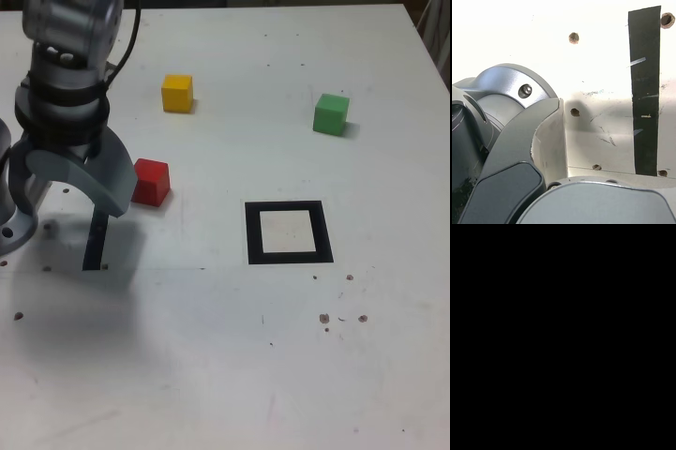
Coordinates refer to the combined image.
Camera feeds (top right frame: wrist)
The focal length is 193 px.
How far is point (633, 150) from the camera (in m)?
0.186
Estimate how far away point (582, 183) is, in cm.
6.0
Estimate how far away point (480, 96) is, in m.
0.181
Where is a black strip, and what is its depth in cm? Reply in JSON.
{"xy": [645, 89], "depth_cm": 15.2}
